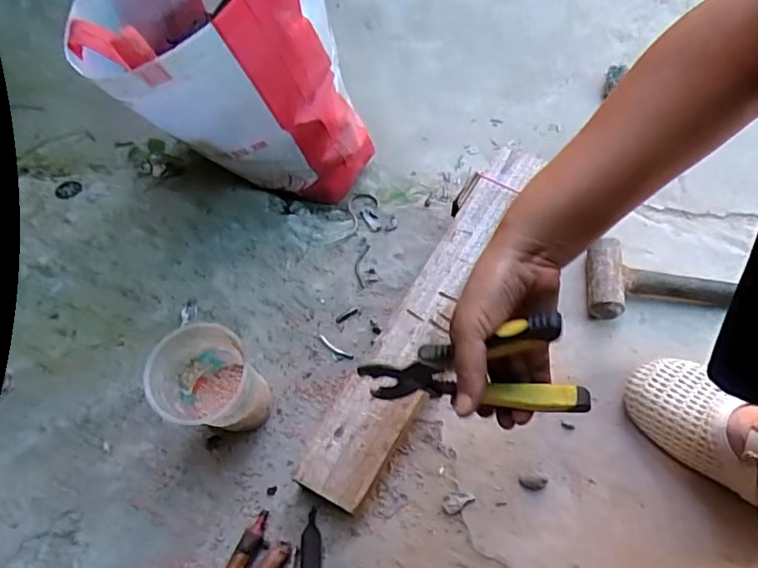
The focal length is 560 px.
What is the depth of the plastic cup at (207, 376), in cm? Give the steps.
Edges: (142, 384), (268, 385)
True size ≈ 12.2 cm
Apparent size = √((268 − 142)² + (385 − 384)²) = 126 px
Distance = focal length × true size ÷ apparent size = 560 × 12.2 ÷ 126 = 54.2 cm
